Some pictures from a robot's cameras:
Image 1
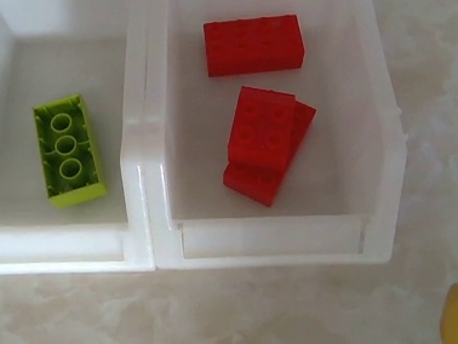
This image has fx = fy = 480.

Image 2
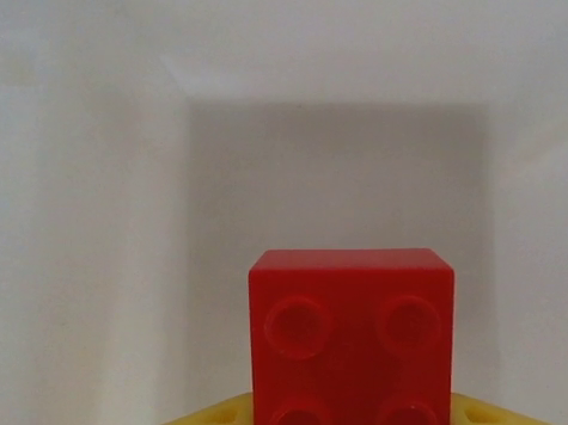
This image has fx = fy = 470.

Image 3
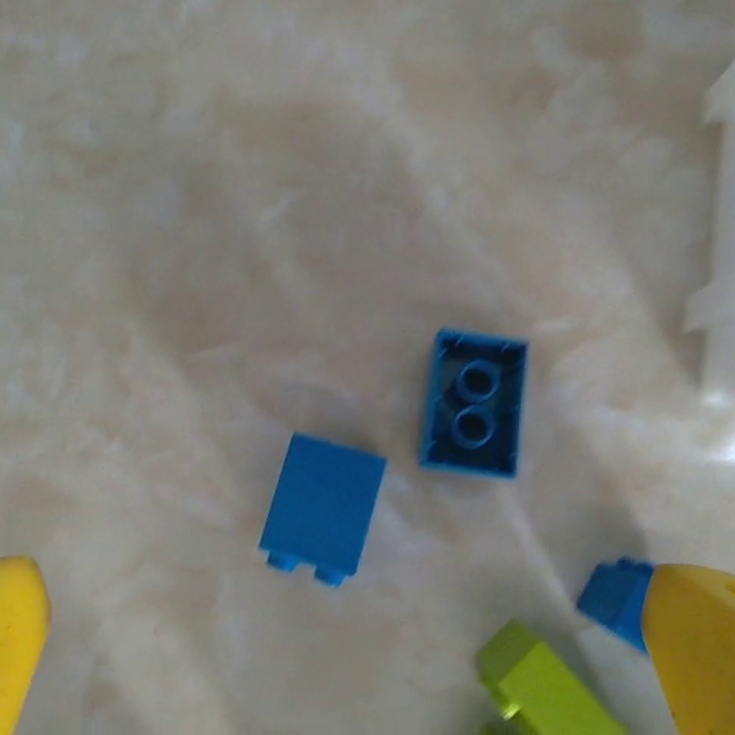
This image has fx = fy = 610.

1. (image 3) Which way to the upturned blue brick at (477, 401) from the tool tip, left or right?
right
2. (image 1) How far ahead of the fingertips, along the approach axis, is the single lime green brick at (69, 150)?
19.2 cm
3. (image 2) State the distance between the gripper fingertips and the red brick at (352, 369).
2.3 cm
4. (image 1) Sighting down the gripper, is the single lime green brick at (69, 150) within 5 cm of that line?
no
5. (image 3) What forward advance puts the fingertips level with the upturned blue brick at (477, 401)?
11.5 cm
